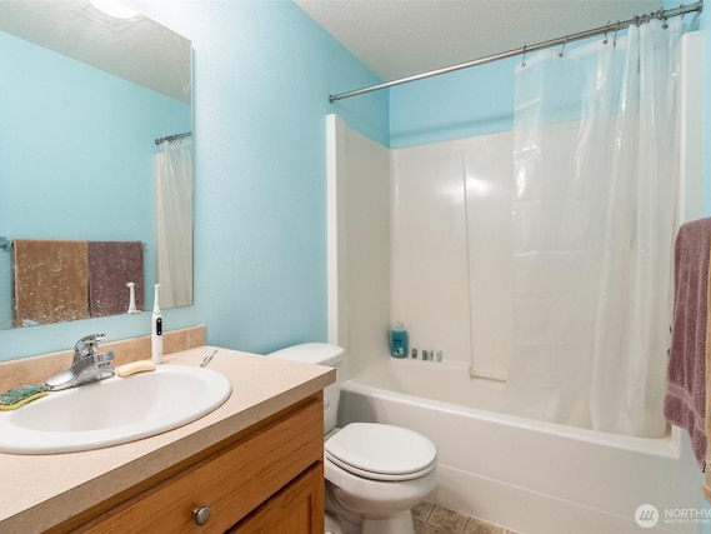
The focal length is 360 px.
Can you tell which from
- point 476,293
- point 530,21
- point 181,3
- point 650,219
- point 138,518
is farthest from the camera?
point 476,293

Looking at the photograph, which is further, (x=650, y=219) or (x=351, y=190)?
(x=351, y=190)

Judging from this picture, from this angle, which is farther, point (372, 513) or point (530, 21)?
point (530, 21)

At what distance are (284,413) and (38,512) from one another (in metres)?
0.45

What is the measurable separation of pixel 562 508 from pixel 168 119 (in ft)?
6.65

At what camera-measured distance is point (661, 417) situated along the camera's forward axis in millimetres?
1426

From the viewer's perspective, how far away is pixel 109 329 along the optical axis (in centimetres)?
99

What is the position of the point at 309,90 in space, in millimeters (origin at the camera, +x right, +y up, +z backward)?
(-235, 889, -1795)

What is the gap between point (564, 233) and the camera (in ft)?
5.54

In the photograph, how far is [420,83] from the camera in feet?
8.16

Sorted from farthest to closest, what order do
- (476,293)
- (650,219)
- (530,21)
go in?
(476,293)
(530,21)
(650,219)

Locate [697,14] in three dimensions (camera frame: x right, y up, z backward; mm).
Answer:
(1319, 973, -1397)

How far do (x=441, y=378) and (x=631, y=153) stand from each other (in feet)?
5.11

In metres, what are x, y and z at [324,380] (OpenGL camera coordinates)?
(-0.08, -0.29, -0.92)

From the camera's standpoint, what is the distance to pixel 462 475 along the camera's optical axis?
5.19 ft

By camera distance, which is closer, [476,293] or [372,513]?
[372,513]

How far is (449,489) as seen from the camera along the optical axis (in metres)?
1.62

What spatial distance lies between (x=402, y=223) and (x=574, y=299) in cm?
121

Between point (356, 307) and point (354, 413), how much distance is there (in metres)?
0.63

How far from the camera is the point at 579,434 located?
4.58ft

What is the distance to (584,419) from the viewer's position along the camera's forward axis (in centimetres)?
165

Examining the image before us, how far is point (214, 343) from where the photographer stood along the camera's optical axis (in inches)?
51.0

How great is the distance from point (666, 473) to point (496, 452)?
0.56 metres
